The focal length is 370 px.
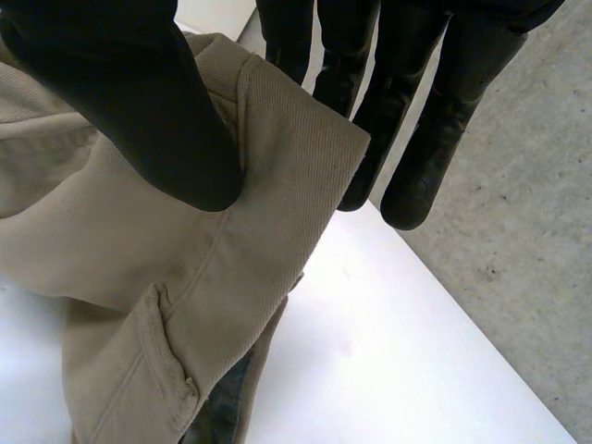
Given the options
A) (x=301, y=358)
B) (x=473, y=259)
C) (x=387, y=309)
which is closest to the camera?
(x=301, y=358)

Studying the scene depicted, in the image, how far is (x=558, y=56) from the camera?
51.9 centimetres

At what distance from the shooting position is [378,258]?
0.54 metres

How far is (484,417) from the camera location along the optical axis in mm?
422

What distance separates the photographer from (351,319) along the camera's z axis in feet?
1.29

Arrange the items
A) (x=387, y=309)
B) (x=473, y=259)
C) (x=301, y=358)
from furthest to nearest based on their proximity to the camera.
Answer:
(x=473, y=259), (x=387, y=309), (x=301, y=358)

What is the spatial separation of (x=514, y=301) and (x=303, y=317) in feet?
1.28

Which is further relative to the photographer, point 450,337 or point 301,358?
point 450,337

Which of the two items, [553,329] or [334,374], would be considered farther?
[553,329]

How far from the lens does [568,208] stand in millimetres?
514

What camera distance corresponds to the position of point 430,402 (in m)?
0.38

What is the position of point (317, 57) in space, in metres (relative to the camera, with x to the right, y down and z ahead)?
(0.053, -0.346, 0.779)

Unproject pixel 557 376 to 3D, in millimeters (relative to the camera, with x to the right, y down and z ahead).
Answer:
(385, 230, 525)

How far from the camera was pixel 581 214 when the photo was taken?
505mm

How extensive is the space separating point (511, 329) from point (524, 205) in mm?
192

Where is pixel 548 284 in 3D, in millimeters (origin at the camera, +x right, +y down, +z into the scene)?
(376, 96, 530)

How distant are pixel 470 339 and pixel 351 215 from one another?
25.6 centimetres

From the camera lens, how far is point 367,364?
0.36 m

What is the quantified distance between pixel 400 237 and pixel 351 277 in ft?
0.83

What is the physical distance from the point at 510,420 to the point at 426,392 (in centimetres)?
15.5

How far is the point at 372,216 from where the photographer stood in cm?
64.6

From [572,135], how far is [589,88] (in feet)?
0.21
